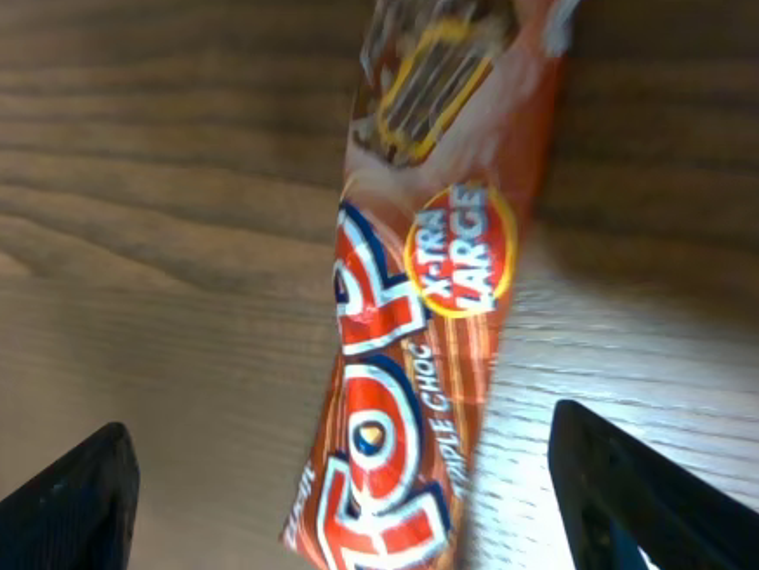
Q: Where does the packet at <464, 44> sit relative to the end effector, in its frame, along all three axes, in centimeters?
A: right 2.6 centimeters, up 6.3 centimeters, forward 4.2 centimeters
